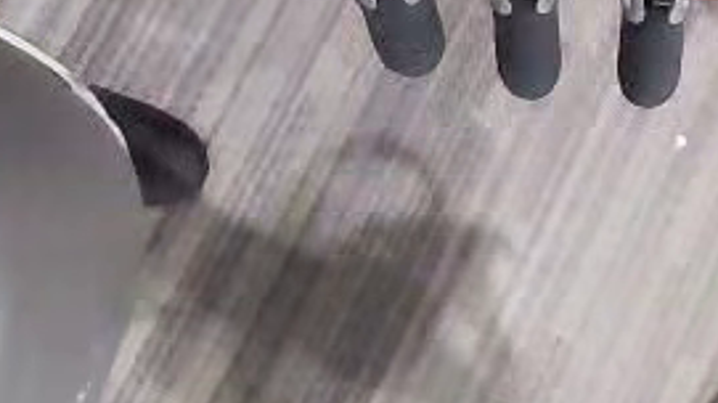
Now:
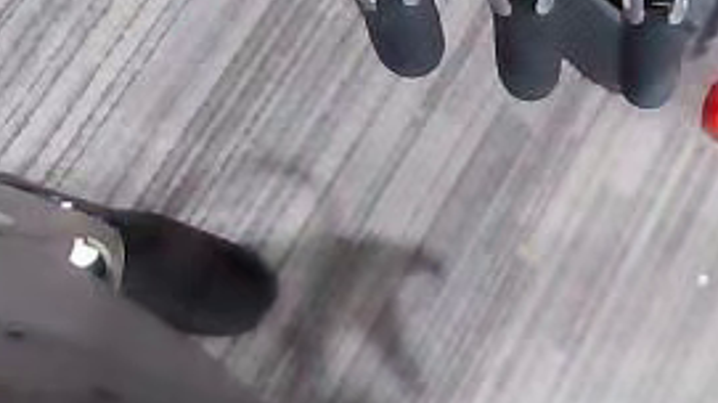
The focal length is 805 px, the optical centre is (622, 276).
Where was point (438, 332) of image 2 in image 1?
[392, 201]
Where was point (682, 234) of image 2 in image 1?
hidden
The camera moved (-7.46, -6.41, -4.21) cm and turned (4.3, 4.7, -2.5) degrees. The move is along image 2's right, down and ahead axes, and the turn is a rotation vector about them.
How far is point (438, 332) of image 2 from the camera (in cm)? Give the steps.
Same point in image 1: (392, 201)
Lens distortion: small
Without the rotation = (392, 201) rotated by (-4.3, -4.7, 2.5) degrees = (322, 249)
Shift in x = 322 - 438 = -116 px
Pixels from centre = 322 - 622 = -300 px
Depth = (focal length × move right - pixels from centre × move ahead) / shift = (805 × (-7.46) - (-300) × (-4.21)) / (-116) = (-6005.3 - 1263) / (-116) = -7268.3 / (-116) = 62.7 cm
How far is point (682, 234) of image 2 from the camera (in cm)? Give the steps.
Same point in image 1: hidden, so can't triangulate
Depth ≈ 72.4 cm
